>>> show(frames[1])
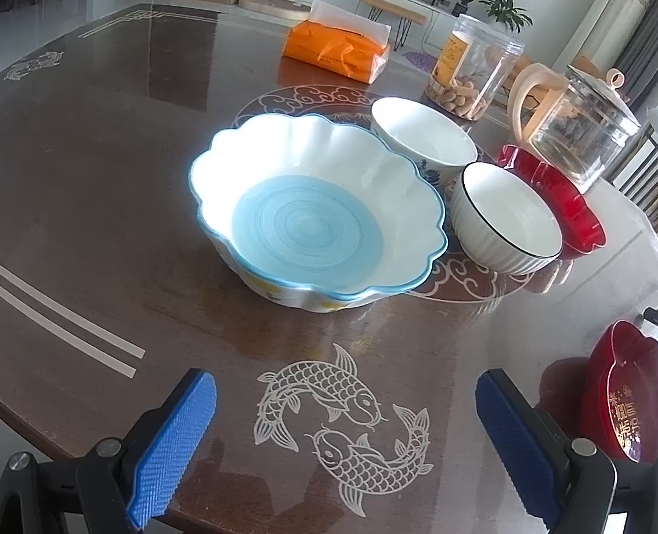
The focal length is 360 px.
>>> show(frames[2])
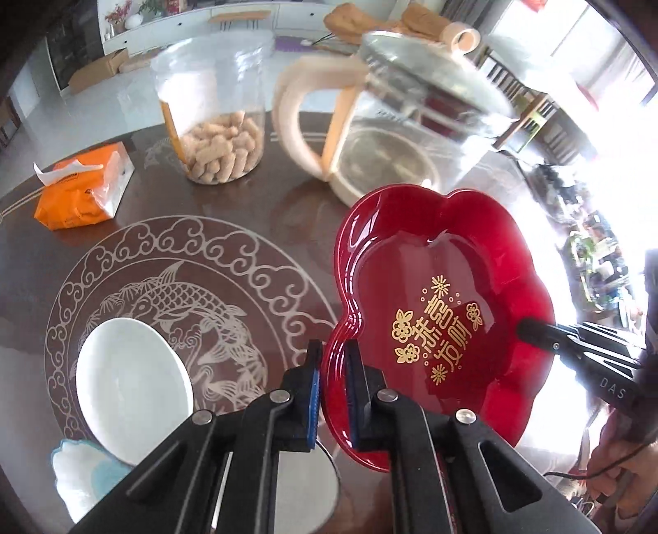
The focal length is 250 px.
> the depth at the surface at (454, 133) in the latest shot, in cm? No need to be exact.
17 cm
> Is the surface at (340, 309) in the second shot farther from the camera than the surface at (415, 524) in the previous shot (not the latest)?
yes
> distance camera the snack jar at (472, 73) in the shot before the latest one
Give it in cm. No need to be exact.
45 cm
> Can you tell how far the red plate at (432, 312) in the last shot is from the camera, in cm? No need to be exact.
15 cm
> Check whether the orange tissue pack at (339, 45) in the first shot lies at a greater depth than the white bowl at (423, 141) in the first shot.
yes
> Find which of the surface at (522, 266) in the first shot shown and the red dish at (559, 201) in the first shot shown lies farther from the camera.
the red dish at (559, 201) in the first shot shown
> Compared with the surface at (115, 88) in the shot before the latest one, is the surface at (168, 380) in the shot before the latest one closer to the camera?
yes
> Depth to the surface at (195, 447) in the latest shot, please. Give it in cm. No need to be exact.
5 cm
